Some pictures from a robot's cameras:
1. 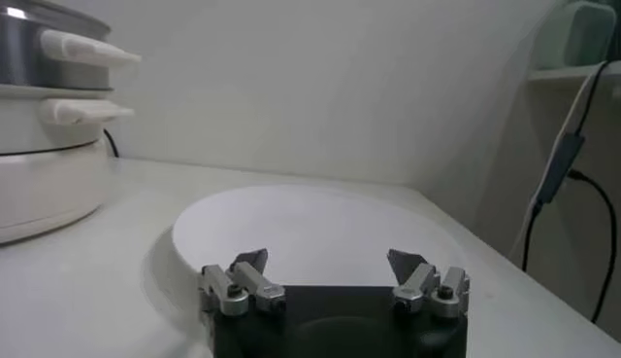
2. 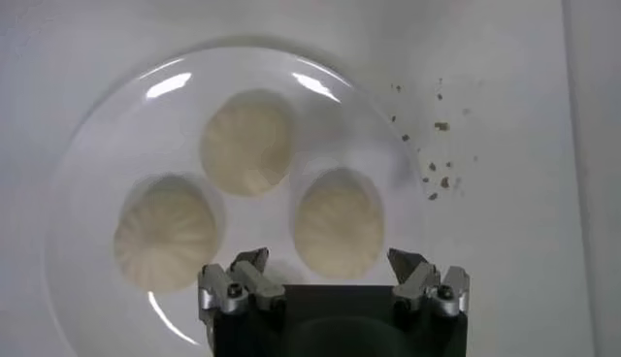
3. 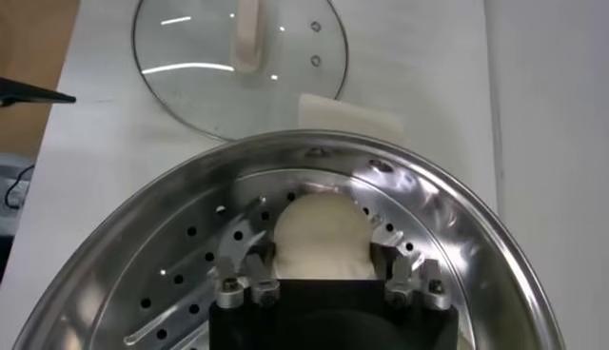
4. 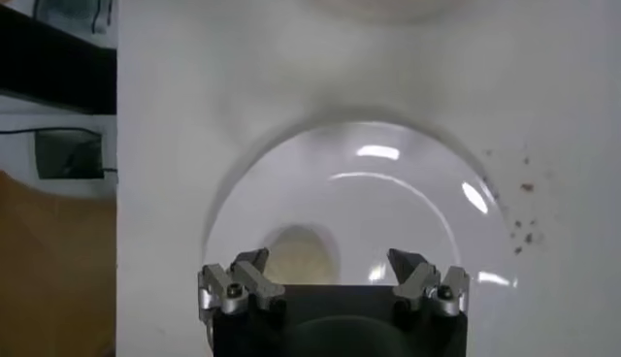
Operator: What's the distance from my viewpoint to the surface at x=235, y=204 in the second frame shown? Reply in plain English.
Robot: The camera is 27.7 centimetres from the surface at x=235, y=204 in the second frame shown.
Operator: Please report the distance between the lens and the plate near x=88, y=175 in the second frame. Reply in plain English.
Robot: Close to 25.6 centimetres.
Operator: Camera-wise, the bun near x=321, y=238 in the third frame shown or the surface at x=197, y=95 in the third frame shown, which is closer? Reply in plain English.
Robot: The bun near x=321, y=238 in the third frame shown is nearer.
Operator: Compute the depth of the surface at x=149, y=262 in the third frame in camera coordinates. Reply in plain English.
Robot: Around 23.8 centimetres.
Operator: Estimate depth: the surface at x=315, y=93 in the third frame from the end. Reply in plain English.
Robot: It's about 27.7 centimetres away.
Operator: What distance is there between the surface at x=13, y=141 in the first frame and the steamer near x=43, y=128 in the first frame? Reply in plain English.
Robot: Just about 2.6 centimetres.
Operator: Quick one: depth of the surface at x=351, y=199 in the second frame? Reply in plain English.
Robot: About 28.8 centimetres from the camera.
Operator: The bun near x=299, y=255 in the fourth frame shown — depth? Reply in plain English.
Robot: It's roughly 32.6 centimetres from the lens.
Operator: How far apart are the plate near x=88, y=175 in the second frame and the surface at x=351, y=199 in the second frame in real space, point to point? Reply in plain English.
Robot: Roughly 22.1 centimetres in a straight line.
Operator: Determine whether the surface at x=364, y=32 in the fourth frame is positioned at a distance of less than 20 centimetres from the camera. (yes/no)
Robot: no
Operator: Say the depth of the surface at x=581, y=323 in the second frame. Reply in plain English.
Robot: Its depth is about 31.9 centimetres.
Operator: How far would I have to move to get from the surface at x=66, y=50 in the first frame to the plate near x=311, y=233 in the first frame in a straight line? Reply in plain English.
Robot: About 31.6 centimetres.
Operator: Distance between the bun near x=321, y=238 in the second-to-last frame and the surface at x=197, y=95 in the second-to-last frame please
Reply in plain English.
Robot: My estimate is 26.5 centimetres.
